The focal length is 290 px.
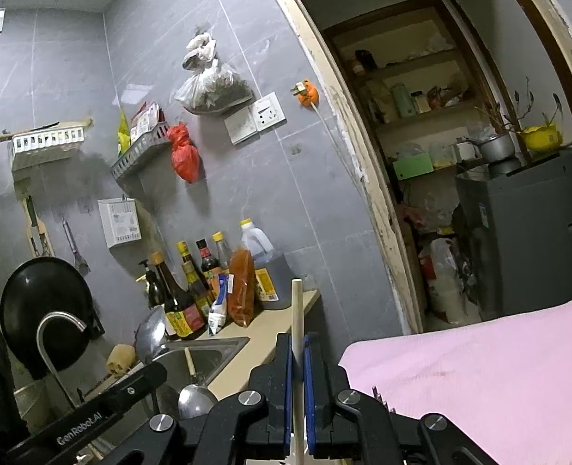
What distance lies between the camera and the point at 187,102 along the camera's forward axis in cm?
69.6

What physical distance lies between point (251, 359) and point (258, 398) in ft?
1.646

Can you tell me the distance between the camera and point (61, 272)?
0.598 m

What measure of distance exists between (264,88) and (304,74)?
11.6cm

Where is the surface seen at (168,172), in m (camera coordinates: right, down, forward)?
(-0.406, -0.216, 0.918)

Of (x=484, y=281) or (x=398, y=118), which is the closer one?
(x=484, y=281)

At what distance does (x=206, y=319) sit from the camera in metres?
0.819

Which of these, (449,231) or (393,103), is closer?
(449,231)

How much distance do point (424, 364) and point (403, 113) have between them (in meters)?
1.787

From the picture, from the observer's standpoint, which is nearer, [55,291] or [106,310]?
[55,291]

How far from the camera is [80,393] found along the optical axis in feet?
1.467

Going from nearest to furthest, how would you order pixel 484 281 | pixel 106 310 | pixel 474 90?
pixel 106 310 → pixel 484 281 → pixel 474 90

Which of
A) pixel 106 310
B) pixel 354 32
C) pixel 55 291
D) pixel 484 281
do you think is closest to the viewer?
pixel 55 291

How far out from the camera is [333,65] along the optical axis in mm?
646

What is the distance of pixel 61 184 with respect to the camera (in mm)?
703

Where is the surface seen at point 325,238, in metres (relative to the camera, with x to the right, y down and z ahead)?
(0.104, 0.016, 0.747)

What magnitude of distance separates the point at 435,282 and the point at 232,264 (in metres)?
1.224

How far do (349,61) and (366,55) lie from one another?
132 mm

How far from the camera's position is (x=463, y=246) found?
143.6 cm

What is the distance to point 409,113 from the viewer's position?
1.665 metres

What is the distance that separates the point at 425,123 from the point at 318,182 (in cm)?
144.7

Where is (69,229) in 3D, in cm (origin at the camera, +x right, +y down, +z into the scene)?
(-67.3, -3.6, 70.1)

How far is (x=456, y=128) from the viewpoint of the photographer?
5.239 ft
